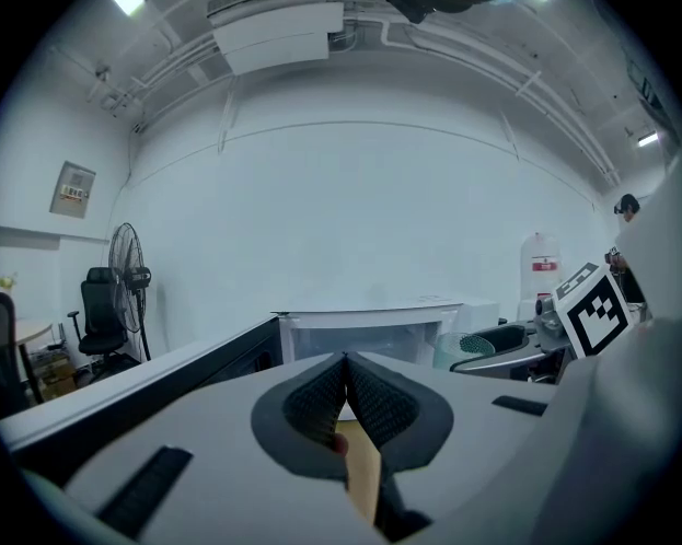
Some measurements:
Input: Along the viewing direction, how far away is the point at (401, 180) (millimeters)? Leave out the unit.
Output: 926
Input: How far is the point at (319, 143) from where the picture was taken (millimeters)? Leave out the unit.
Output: 933
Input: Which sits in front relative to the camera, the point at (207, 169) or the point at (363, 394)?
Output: point at (363, 394)
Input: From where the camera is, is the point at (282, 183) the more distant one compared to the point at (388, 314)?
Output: Yes.
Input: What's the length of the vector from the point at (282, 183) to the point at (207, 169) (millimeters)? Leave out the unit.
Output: 695
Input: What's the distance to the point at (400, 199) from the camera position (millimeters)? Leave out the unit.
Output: 926
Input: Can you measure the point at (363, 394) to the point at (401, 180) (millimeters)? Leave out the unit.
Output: 1127
